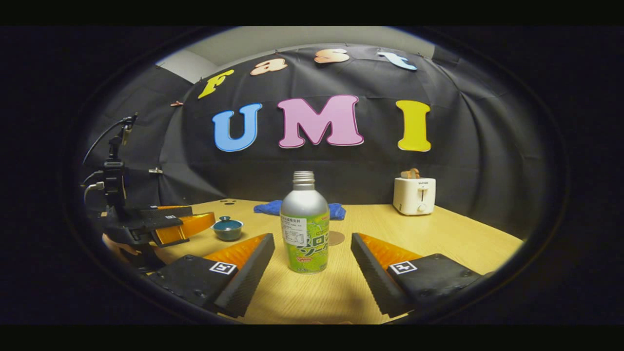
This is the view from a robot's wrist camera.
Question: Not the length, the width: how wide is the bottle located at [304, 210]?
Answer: roughly 2.5 inches

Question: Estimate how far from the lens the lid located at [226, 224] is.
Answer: roughly 12.0 inches

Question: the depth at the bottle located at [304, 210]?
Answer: roughly 7.0 inches

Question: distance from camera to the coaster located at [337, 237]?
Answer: roughly 13.8 inches

